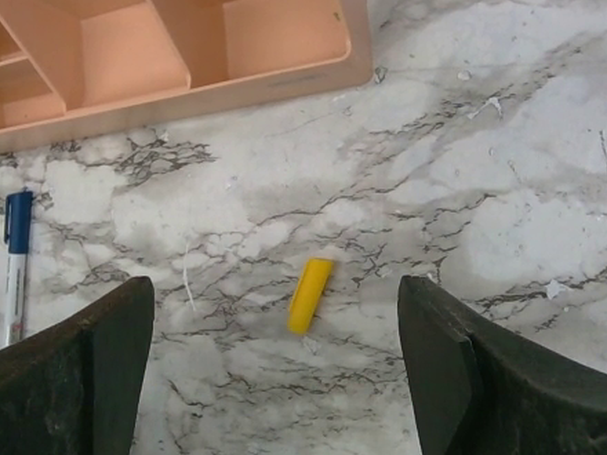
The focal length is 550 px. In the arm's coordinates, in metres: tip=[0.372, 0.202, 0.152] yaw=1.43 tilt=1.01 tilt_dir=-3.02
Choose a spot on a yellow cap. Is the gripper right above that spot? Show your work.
Yellow cap: pixel (312, 286)
Going straight down, the gripper lands at: (384, 274)
Gap right in the picture ≈ -0.036 m
Gap up in the picture ≈ -0.006 m
Picture right, in the arm's axes = (cos(yaw), sin(yaw)) = (cos(1.43), sin(1.43)) = (0.140, 0.990)
Picture up, in the arm's axes = (-sin(yaw), cos(yaw)) = (-0.990, 0.140)
Move = gap right * picture right + gap up * picture up = -0.036 * (0.140, 0.990) + (-0.006) * (-0.990, 0.140) = (0.001, -0.036) m
Goal = tip + move = (0.372, 0.202) + (0.001, -0.036) = (0.373, 0.166) m
Distance to move = sqrt(0.001^2 + (-0.036)^2) = 0.036 m
Lined up (within 0.02 m)? 0.036 >= 0.02, so no
